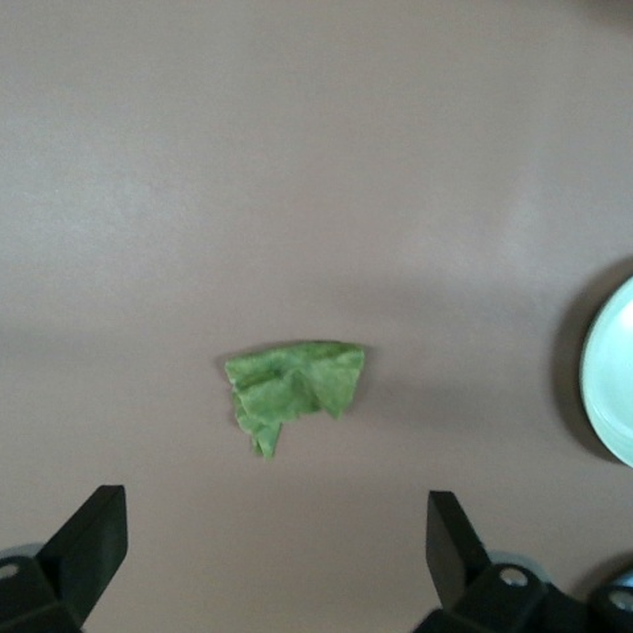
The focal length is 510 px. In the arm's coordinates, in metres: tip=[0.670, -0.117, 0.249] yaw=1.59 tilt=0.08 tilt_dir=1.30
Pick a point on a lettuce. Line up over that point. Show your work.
Lettuce: at (294, 391)
Going straight down, the gripper lands at: (274, 365)
Offset right in the image ≈ 0.017 m
Offset up in the image ≈ -0.021 m
Image right, in the arm's axes = (cos(yaw), sin(yaw)) = (cos(1.59), sin(1.59)) = (-0.019, 1.000)
Image up, in the arm's axes = (-sin(yaw), cos(yaw)) = (-1.000, -0.019)
Move = offset right × image right + offset up × image up = 0.017 × (-0.019, 1.000) + (-0.021) × (-1.000, -0.019) = (0.021, 0.017) m
Target = tip + move = (0.670, -0.117) + (0.021, 0.017) = (0.691, -0.100) m
Distance to move = √(0.021² + 0.017²) = 0.027 m
Lined up before moving (within 0.02 m)? 0.027 ≥ 0.02, so no
